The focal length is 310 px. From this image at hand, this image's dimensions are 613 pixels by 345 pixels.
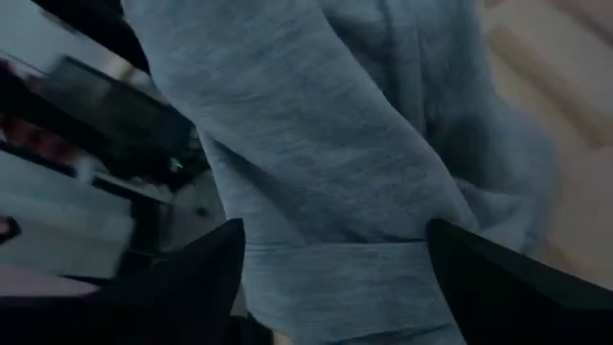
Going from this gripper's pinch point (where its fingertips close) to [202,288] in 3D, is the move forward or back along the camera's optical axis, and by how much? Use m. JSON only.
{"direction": "back", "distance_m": 0.039}

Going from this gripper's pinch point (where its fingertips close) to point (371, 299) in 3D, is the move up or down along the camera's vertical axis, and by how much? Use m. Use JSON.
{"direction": "down", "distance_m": 0.028}

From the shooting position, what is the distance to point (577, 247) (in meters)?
0.251

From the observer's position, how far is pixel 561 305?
0.181 feet

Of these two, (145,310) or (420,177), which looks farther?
(420,177)

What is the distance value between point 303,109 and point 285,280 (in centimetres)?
6.3

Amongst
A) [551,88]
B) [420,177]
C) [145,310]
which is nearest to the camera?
[145,310]

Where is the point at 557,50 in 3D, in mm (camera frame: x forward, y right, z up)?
(321, 261, 129)

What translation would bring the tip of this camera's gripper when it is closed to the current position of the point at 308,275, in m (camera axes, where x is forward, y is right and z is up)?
(0.007, -0.010, -0.020)

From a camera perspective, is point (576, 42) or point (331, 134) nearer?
point (331, 134)

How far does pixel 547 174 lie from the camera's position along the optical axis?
0.282 meters

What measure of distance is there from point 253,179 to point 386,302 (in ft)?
0.219

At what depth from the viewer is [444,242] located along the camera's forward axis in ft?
0.301

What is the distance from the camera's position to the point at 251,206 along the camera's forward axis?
116 mm

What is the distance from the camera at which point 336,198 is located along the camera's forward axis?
0.362 ft

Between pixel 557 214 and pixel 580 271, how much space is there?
49mm

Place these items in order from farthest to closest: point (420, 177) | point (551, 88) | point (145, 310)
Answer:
point (551, 88) → point (420, 177) → point (145, 310)

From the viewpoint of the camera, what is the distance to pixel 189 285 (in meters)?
0.064

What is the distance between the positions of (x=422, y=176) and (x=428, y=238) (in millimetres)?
21

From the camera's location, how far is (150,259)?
2.095m

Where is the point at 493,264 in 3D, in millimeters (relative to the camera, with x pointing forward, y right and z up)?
(71, 43, -21)

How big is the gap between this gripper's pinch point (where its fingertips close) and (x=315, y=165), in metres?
0.023

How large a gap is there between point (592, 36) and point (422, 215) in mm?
346

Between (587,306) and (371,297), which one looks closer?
(587,306)

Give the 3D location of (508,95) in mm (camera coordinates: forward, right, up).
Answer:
(336, 218, 86)

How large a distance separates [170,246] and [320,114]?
7.511ft

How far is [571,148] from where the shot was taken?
28.1 cm
